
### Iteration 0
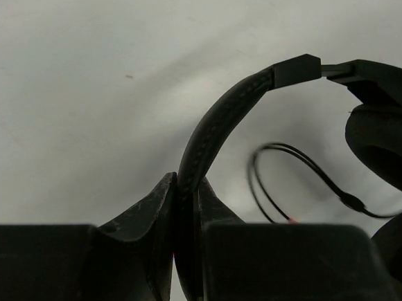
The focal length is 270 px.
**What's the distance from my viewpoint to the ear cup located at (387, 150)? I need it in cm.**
14.3 cm

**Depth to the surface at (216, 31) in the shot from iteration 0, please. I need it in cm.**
24.3 cm


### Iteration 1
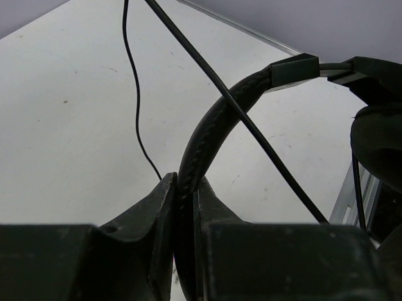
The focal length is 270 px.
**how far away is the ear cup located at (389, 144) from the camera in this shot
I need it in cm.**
13.7 cm


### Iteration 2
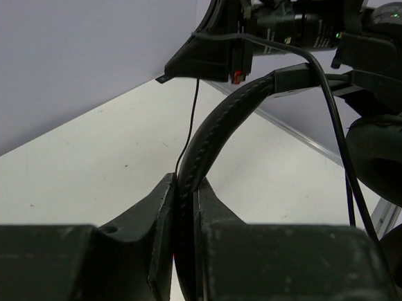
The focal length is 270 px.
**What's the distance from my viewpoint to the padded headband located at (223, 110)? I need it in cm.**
12.2 cm

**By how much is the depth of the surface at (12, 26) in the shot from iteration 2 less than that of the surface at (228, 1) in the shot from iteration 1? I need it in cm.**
17.0 cm

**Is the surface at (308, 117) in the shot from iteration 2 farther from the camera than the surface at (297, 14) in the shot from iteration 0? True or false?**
true


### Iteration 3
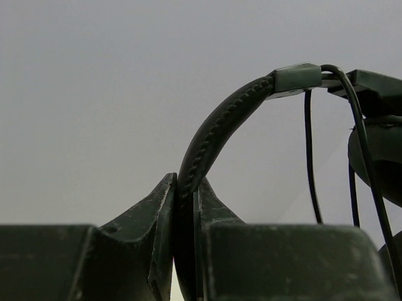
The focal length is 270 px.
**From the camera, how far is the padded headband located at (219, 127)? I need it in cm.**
12.1 cm

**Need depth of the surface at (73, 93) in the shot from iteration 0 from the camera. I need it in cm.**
24.0 cm

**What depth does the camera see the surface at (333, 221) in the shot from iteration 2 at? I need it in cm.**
59.6 cm


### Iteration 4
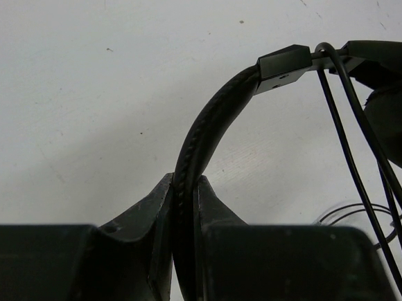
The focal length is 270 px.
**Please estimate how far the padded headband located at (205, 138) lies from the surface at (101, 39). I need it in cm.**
35.4 cm

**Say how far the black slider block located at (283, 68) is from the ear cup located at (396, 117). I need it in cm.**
5.7 cm

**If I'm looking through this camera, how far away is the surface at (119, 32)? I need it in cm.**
40.3 cm

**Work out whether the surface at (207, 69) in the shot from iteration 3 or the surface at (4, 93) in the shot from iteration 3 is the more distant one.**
the surface at (207, 69) in the shot from iteration 3

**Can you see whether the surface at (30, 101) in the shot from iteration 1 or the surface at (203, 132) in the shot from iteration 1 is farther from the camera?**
the surface at (30, 101) in the shot from iteration 1

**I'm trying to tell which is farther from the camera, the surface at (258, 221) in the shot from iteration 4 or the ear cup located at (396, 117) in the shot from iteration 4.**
the surface at (258, 221) in the shot from iteration 4

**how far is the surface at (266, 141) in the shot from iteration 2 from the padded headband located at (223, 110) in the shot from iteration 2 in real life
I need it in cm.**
63.1 cm

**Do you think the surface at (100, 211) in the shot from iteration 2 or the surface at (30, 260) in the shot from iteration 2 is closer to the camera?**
the surface at (30, 260) in the shot from iteration 2

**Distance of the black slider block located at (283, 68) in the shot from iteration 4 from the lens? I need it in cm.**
12.2 cm

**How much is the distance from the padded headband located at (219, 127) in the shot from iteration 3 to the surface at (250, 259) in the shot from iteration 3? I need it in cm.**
8.9 cm

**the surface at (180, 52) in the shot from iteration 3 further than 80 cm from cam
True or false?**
false

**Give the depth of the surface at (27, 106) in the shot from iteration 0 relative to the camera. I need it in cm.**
23.8 cm

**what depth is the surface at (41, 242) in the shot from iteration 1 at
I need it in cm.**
3.5 cm

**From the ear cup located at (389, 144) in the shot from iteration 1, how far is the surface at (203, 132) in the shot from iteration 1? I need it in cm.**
9.5 cm

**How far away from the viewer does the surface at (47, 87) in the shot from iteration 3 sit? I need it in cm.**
44.0 cm

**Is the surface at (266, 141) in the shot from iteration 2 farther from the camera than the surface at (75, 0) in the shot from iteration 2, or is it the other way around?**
the surface at (266, 141) in the shot from iteration 2

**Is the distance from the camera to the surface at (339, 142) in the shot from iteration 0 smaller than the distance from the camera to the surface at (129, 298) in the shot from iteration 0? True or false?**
false

